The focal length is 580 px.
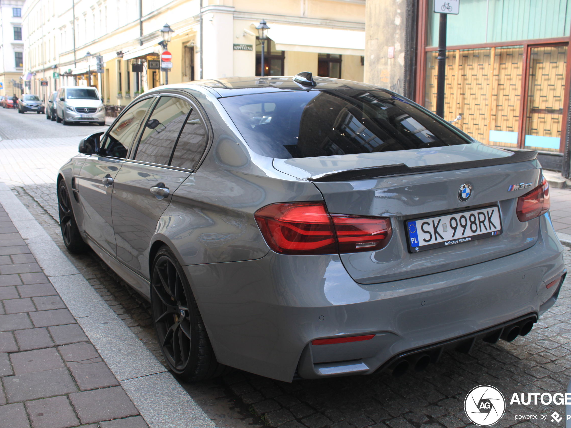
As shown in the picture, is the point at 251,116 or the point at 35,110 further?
the point at 35,110

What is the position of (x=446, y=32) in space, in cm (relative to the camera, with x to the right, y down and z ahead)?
(327, -369, 1179)

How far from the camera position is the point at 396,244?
238cm

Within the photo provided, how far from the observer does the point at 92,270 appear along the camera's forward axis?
5.05m

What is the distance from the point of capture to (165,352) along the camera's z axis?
3.19 meters

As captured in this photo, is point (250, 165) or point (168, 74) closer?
point (250, 165)

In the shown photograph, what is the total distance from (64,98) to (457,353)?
31012mm

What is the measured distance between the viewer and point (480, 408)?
272 cm

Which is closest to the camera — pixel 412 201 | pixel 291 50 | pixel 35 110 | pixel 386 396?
pixel 412 201

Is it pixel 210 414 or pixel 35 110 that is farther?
pixel 35 110

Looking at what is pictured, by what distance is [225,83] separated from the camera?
3.53 m

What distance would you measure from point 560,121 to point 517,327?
8.10 m

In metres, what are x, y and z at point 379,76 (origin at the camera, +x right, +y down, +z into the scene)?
(2.20, -3.20, 13.59)

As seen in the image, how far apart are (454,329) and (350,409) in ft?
2.14

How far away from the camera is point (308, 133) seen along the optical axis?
2875 mm

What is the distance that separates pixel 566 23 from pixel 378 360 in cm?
914

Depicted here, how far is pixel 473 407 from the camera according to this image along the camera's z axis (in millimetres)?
2724

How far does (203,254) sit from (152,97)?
5.55ft

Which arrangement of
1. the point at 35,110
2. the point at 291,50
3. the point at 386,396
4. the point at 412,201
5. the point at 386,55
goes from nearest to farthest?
the point at 412,201 < the point at 386,396 < the point at 386,55 < the point at 291,50 < the point at 35,110

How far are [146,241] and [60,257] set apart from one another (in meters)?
2.43

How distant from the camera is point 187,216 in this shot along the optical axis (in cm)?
286

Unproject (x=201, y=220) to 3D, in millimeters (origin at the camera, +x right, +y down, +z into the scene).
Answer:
(-394, 28, 2737)

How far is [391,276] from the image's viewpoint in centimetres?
237
